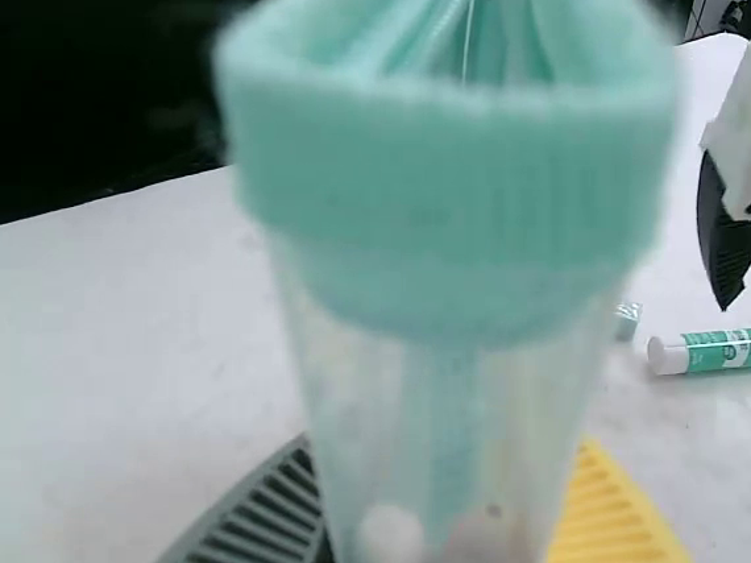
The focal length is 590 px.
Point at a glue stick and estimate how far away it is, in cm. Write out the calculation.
Position in the image: (731, 350)
Opposite edges: (733, 330), (736, 368)
Span in the image = √((736 - 733)² + (368 - 330)²) = 38 px
Real span ≈ 1.8 cm
Distance = focal length × real span / span in the image = 590 × 1.8 / 38 = 27.9 cm
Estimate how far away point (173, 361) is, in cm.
32.8
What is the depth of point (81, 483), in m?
0.273
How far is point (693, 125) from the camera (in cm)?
48.2
